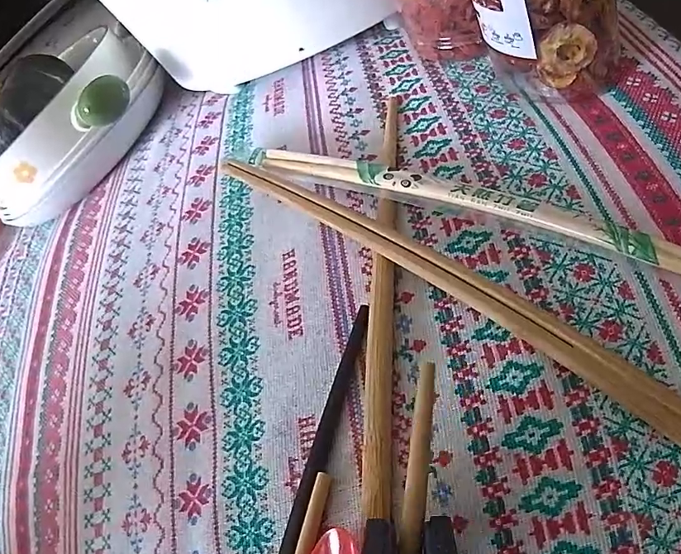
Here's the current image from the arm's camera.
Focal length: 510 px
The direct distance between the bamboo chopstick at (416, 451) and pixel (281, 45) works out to 23.0cm.
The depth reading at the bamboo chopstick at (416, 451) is 12.9cm.
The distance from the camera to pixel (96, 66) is 29.2cm.
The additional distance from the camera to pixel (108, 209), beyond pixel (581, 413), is 18.7cm.
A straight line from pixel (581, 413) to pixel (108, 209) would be 29.7cm long.
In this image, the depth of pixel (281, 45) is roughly 26.5cm.
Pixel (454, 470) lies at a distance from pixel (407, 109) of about 16.5cm.
